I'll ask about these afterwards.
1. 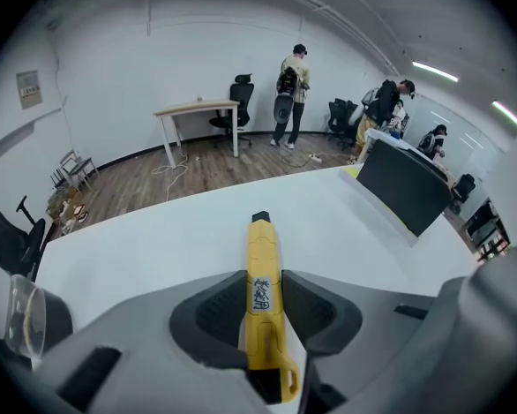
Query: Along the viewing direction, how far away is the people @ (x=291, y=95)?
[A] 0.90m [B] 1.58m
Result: [B]
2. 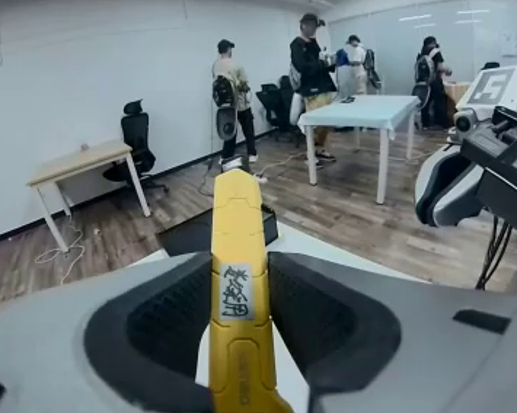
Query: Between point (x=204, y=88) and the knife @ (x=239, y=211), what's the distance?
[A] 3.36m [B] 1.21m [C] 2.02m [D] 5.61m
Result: [A]
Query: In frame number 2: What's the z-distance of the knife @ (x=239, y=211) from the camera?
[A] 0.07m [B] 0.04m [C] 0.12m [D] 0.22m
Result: [C]
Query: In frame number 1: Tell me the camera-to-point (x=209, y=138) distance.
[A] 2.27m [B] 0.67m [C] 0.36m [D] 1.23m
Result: [A]
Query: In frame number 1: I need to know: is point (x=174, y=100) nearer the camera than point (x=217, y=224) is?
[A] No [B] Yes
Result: [A]
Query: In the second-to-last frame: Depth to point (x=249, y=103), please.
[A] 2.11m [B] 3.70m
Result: [A]
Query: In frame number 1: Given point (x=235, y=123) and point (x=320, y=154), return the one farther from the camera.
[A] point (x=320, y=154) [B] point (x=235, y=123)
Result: [A]
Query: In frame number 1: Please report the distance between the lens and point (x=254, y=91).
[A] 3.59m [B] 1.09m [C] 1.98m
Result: [C]
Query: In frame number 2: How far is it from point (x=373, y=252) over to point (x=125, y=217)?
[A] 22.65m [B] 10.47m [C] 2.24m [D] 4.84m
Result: [C]
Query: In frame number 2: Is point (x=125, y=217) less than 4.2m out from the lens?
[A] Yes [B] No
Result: [A]
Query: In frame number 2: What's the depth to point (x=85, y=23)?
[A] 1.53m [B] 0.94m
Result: [A]
